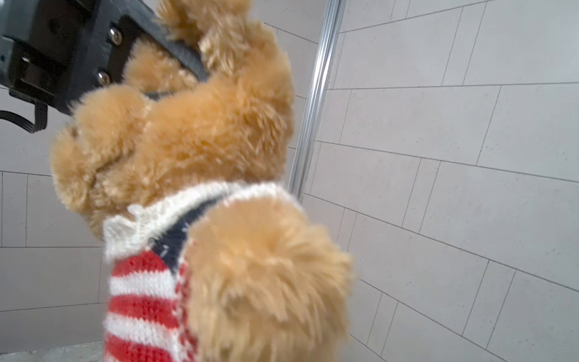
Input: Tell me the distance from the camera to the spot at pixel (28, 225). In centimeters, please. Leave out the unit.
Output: 55.9
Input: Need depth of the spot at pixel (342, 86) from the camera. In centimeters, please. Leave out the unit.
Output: 86.3
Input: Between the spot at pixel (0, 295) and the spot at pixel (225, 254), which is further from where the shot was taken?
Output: spot at pixel (0, 295)
